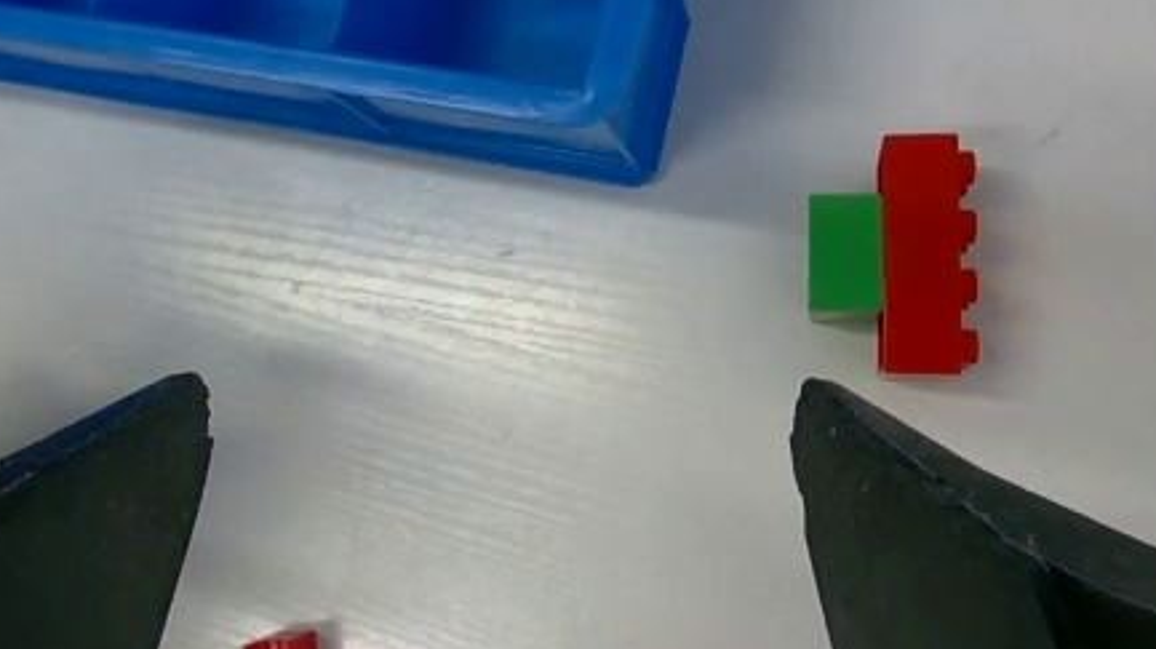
**Question:** camera fixed. does the green brick at <847, 223> move left or right to get centred horizontally?
**Answer:** Left.

**Question:** Is the green brick at <847, 223> narrow enough to fit in a gripper that opens to 4 cm?
**Answer:** Yes.

